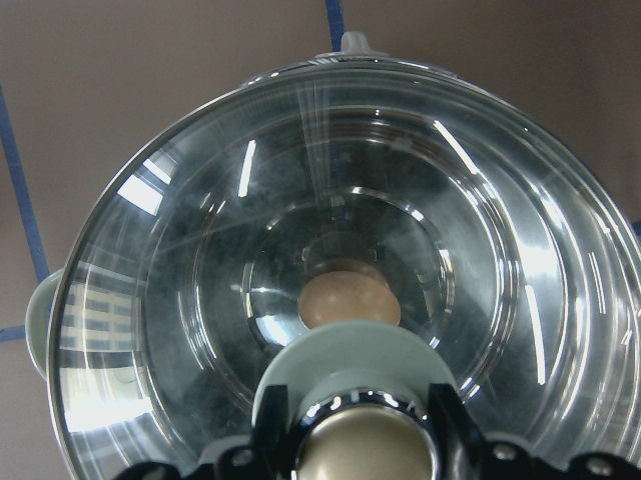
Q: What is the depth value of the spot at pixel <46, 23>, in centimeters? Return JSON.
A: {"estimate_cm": 31.3}
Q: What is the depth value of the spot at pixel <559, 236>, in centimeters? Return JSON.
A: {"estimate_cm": 21.0}
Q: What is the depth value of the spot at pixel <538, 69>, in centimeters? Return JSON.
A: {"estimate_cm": 31.3}
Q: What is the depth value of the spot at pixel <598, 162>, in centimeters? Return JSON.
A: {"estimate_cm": 32.0}
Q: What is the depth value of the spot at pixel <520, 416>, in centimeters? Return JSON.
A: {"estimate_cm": 23.3}
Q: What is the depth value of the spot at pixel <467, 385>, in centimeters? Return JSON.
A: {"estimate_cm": 27.0}
